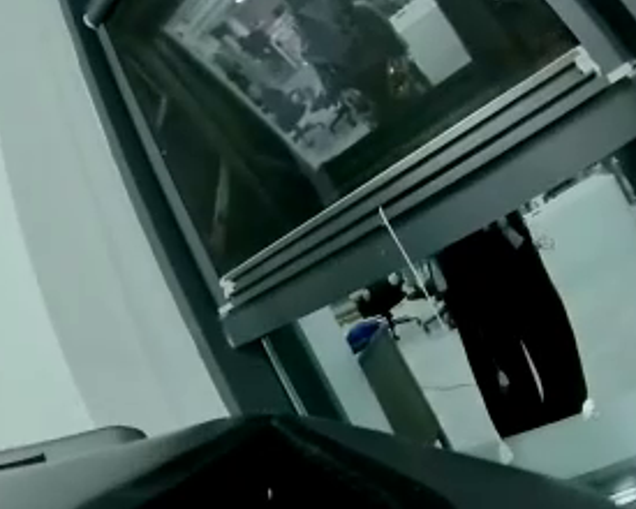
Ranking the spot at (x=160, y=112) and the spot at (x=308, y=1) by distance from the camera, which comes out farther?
The spot at (x=160, y=112).
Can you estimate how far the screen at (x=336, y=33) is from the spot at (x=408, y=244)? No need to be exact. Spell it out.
Thirty-two centimetres.
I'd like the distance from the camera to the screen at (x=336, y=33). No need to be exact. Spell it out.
Forty-seven centimetres.
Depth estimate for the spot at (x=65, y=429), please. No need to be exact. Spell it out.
Forty-three centimetres.
